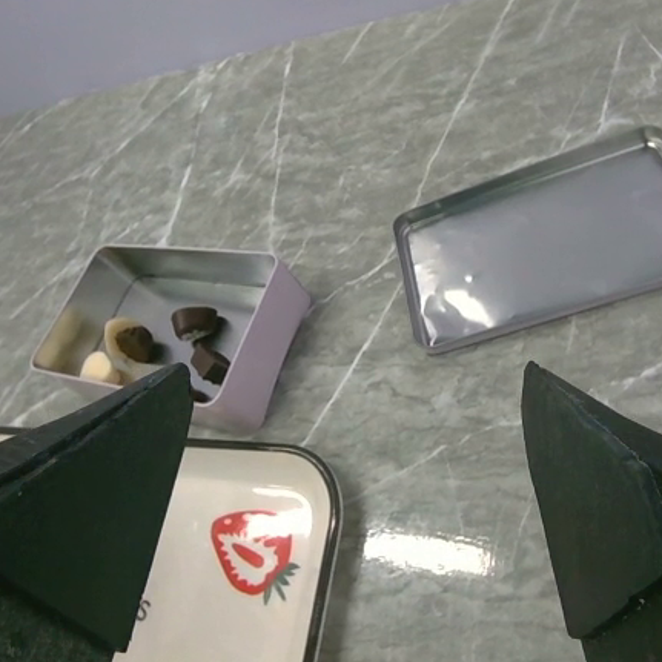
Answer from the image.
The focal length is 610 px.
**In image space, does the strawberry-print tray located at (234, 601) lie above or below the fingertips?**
below

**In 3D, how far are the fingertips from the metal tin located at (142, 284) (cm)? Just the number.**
42.5

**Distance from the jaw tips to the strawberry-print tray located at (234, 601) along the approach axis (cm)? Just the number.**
0.8

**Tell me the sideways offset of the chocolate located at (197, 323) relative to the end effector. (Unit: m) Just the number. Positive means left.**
0.128

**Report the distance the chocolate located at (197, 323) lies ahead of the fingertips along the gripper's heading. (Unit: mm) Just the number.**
194

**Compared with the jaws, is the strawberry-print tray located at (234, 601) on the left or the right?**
left

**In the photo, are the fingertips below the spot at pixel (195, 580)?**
no

